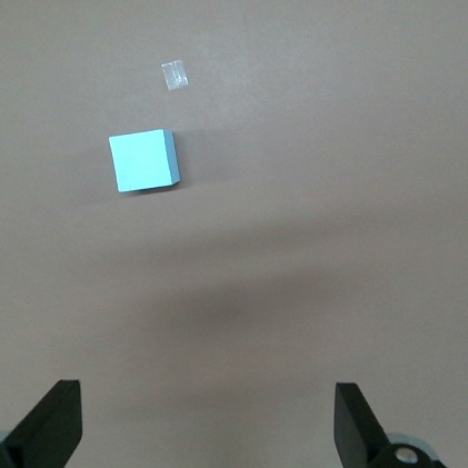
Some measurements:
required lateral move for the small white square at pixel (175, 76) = Left.
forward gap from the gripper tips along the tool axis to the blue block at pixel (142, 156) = 308 mm.
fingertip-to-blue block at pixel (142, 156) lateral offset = 91 mm left.
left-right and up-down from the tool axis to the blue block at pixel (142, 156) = 91 mm left; 113 mm up.
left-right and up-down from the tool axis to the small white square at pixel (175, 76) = 61 mm left; 206 mm up.
